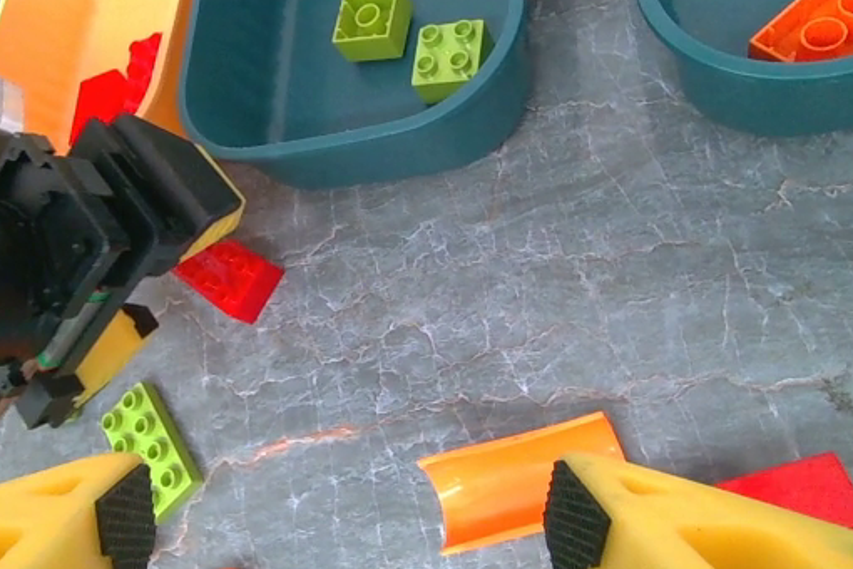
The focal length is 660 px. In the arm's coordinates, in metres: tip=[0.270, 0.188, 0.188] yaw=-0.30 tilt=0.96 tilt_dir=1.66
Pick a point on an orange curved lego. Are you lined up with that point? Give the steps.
Orange curved lego: pixel (490, 484)
Where the gripper would land if lowered vertically: (579, 502)
Gap right in the image: about -0.025 m
Gap up in the image: about 0.006 m
Image right, in the arm's axes = (cos(yaw), sin(yaw)) = (cos(-0.30), sin(-0.30)) = (0.955, -0.296)
Image up, in the arm's axes = (-sin(yaw), cos(yaw)) = (0.296, 0.955)
Move = gap right * image right + gap up * image up = -0.025 * (0.955, -0.296) + 0.006 * (0.296, 0.955) = (-0.022, 0.013) m
Target = tip + move = (0.270, 0.188) + (-0.022, 0.013) = (0.248, 0.201) m
Distance to move = sqrt((-0.022)^2 + 0.013^2) = 0.026 m
Lined up (within 0.02 m)? 0.026 >= 0.02, so no
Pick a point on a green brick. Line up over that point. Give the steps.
Green brick: pixel (141, 427)
Where the gripper would land if lowered vertically: (579, 502)
Gap right in the image: about -0.206 m
Gap up in the image: about 0.038 m
Image right, in the arm's axes = (cos(yaw), sin(yaw)) = (cos(-0.30), sin(-0.30)) = (0.955, -0.296)
Image up, in the arm's axes = (-sin(yaw), cos(yaw)) = (0.296, 0.955)
Move = gap right * image right + gap up * image up = -0.206 * (0.955, -0.296) + 0.038 * (0.296, 0.955) = (-0.185, 0.097) m
Target = tip + move = (0.270, 0.188) + (-0.185, 0.097) = (0.085, 0.285) m
Distance to move = sqrt((-0.185)^2 + 0.097^2) = 0.209 m
Lined up before the move (within 0.02 m)? 0.209 >= 0.02, so no
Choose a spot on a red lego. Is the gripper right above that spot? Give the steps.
Red lego: pixel (236, 280)
Where the gripper would land if lowered vertically: (579, 502)
Gap right in the image: about -0.143 m
Gap up in the image: about 0.101 m
Image right, in the arm's axes = (cos(yaw), sin(yaw)) = (cos(-0.30), sin(-0.30)) = (0.955, -0.296)
Image up, in the arm's axes = (-sin(yaw), cos(yaw)) = (0.296, 0.955)
Move = gap right * image right + gap up * image up = -0.143 * (0.955, -0.296) + 0.101 * (0.296, 0.955) = (-0.107, 0.139) m
Target = tip + move = (0.270, 0.188) + (-0.107, 0.139) = (0.163, 0.327) m
Distance to move = sqrt((-0.107)^2 + 0.139^2) = 0.175 m
Lined up (within 0.02 m)? 0.175 >= 0.02, so no
